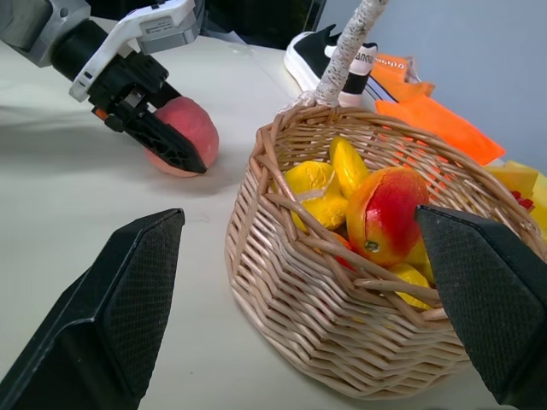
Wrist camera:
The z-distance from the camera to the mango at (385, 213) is twenty-one centimetres.
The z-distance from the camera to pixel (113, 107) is twenty-six centimetres.
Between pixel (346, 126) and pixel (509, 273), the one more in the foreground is pixel (509, 273).
